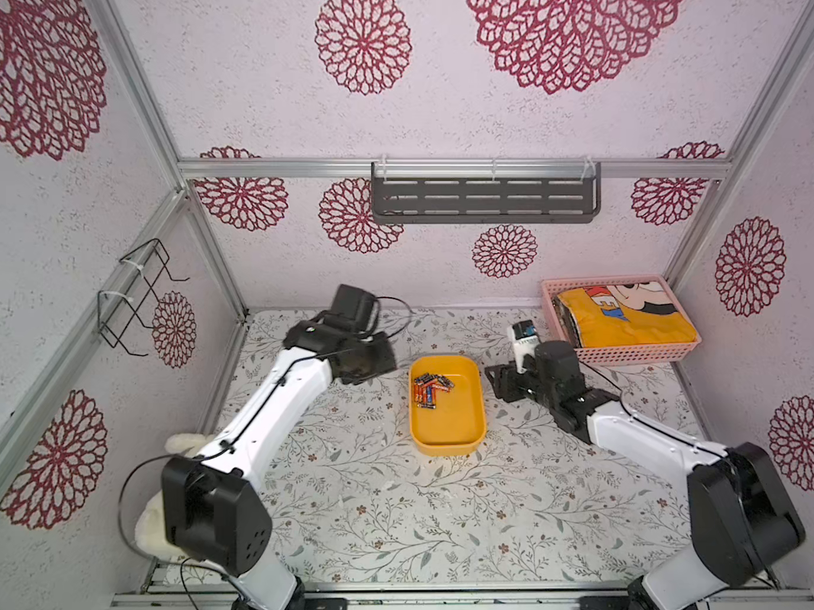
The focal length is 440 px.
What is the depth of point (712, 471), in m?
0.469
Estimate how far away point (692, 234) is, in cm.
108.1
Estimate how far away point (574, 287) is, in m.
1.219
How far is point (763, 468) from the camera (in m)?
0.471
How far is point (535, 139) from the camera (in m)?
0.927
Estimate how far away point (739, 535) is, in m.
0.448
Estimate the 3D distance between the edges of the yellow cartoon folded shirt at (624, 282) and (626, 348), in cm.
22.0
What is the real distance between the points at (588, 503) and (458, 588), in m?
0.311
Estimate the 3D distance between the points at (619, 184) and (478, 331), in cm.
48.4
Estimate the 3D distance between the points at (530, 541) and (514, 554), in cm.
4.1
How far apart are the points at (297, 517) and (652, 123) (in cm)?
107.9
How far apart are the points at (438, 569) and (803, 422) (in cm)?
72.2
